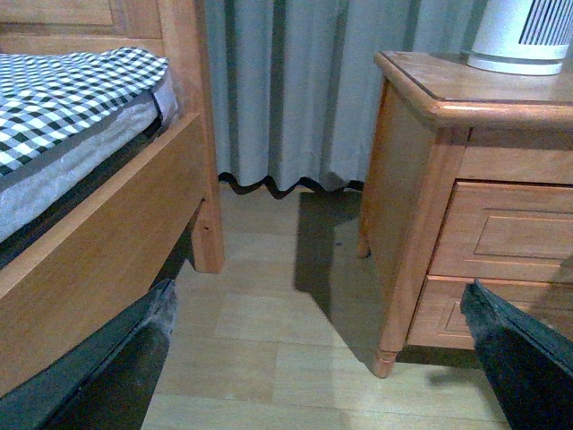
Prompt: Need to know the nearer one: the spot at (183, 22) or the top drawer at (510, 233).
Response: the top drawer at (510, 233)

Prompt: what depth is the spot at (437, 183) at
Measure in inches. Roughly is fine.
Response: 16 inches

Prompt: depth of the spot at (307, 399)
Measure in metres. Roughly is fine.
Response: 0.59 metres

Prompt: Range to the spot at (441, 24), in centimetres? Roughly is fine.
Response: 85 centimetres

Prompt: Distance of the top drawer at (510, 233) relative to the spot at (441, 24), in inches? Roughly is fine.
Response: 25 inches

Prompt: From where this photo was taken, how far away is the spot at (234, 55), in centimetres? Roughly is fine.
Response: 93 centimetres

